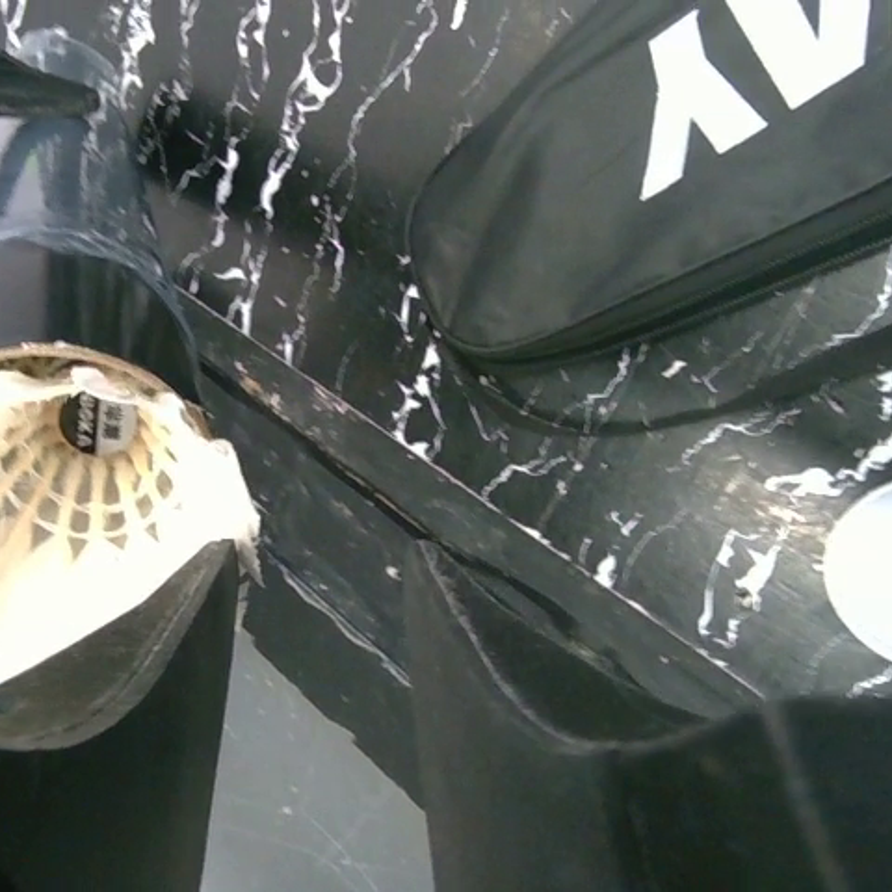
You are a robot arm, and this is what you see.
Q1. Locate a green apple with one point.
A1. The camera can't see the green apple from here.

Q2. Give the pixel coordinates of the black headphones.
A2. I can't tell, because I don't see any black headphones.

Q3. Point to a white feather shuttlecock.
A3. 41,504

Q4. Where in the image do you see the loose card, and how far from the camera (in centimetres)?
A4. This photo doesn't show any loose card.

